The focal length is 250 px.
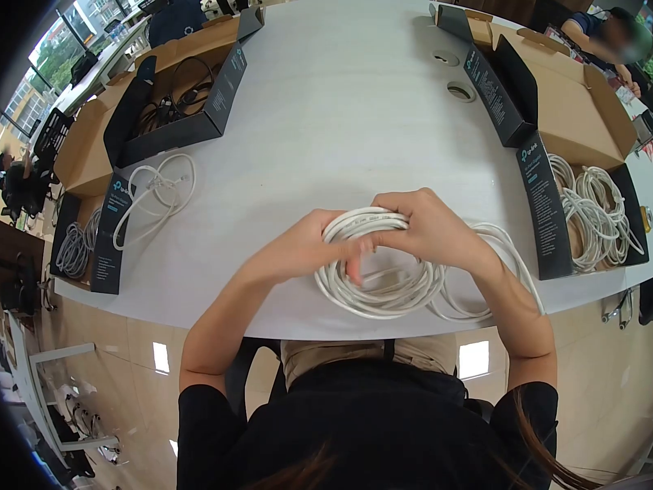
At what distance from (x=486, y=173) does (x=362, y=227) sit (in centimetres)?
26.4

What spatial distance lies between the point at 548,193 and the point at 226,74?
59.5cm

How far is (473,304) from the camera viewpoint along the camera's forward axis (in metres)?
0.296

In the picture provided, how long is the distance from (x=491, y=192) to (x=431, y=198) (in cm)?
20.2

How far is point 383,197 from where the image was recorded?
239 mm

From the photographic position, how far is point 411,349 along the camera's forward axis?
46.3cm

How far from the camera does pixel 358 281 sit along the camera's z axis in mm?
253

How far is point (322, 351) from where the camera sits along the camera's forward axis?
463 millimetres

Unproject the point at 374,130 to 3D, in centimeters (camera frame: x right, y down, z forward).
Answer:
(7.4, -18.6, 37.2)

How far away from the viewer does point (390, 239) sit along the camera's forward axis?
231mm

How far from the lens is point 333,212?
0.248 metres

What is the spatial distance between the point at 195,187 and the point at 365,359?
432mm

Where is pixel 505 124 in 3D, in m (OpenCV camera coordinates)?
(0.301, -0.210, 0.312)

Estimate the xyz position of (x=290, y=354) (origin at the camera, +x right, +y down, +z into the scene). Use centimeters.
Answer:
(-8.2, 23.7, 50.5)

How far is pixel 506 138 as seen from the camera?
31.9 cm

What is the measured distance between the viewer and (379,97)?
0.386 m
